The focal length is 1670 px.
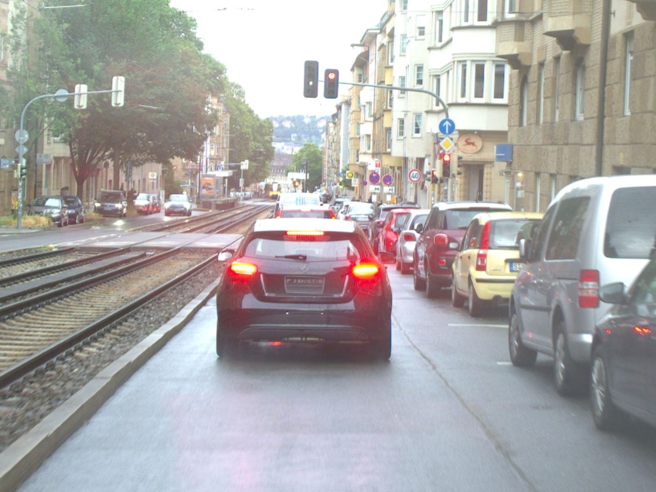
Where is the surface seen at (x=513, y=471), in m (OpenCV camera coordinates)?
(1.11, 1.34, 9.98)

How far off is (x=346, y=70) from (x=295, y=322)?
42704 millimetres

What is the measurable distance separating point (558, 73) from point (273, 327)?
3405 cm

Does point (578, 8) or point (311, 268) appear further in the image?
point (578, 8)

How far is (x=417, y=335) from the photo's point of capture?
19.8 meters

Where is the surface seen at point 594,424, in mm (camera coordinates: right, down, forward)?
(2061, 1367, 12915)

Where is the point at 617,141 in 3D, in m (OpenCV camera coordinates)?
(6.52, -2.33, 37.60)

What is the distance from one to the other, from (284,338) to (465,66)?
63638mm

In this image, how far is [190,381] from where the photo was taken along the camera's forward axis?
14498mm

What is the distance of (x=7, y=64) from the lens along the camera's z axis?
74.7 meters

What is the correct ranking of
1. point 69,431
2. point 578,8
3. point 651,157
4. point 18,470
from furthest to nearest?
point 578,8
point 651,157
point 69,431
point 18,470

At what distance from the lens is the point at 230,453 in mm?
10569

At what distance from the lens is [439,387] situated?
1430 cm

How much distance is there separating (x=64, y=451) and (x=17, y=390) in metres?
3.41

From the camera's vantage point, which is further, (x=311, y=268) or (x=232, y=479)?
(x=311, y=268)

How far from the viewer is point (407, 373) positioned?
15870 millimetres

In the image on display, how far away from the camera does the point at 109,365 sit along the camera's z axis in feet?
51.1

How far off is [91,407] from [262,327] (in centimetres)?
418

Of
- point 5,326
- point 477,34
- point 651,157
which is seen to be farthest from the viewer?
point 477,34

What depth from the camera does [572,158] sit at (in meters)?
44.5

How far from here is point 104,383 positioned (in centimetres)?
1389

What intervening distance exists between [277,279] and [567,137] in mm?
30295
